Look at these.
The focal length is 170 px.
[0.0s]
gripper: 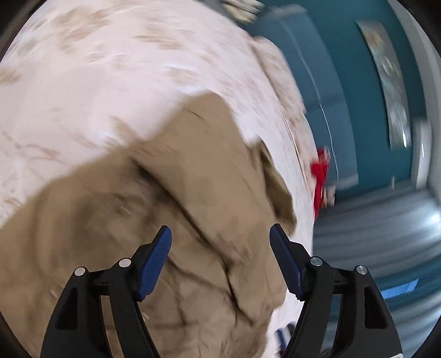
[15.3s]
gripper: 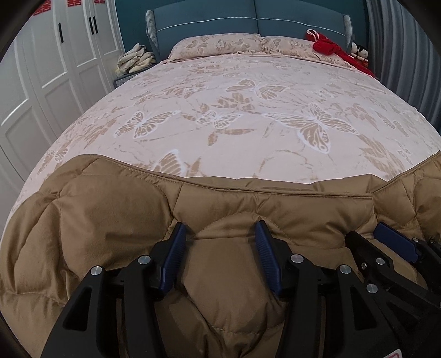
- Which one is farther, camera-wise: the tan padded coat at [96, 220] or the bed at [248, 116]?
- Probably the bed.
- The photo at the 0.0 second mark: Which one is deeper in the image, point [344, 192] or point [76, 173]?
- Point [344, 192], it's more distant.
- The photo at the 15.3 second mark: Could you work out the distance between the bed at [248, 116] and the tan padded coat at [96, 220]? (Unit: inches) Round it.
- The distance is about 10 inches.
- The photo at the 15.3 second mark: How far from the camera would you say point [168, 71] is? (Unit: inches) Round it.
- The depth is 26 inches.
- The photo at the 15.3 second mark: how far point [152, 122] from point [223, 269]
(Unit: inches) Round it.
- Best guess: 11 inches.
